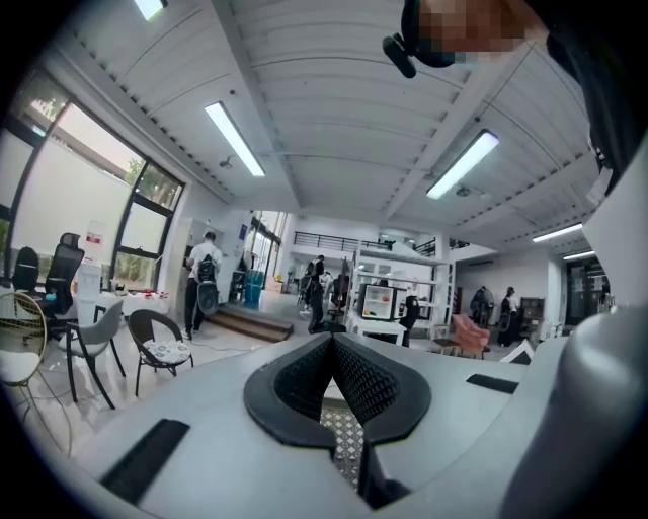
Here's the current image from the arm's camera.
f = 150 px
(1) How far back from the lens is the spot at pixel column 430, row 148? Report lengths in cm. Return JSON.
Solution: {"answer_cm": 135.0}
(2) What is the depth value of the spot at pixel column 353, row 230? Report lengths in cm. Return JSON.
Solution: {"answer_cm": 540.7}
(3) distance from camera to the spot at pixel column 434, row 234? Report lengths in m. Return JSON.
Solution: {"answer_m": 3.178}
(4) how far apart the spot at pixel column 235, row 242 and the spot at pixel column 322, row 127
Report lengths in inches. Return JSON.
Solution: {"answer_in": 148.3}
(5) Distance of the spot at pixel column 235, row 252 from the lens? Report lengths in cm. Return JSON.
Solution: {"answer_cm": 405.2}
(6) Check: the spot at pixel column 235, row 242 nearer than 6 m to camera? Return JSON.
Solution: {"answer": true}
